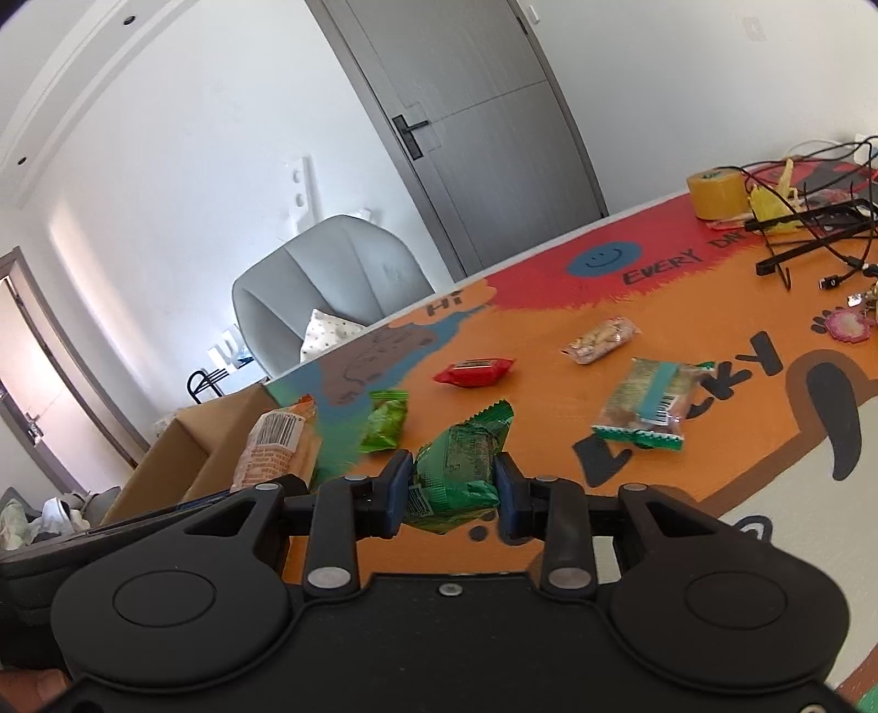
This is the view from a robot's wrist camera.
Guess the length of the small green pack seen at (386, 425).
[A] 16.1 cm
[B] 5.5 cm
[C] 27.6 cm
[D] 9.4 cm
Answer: B
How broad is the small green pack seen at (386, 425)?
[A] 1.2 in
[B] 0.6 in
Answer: A
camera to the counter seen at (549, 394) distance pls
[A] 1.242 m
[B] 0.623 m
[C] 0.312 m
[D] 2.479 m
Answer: C
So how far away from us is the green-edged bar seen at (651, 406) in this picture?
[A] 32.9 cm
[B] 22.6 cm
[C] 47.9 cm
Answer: B
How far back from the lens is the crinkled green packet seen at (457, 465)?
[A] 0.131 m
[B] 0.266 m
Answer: A
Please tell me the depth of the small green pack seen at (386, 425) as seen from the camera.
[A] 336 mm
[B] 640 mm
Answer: A
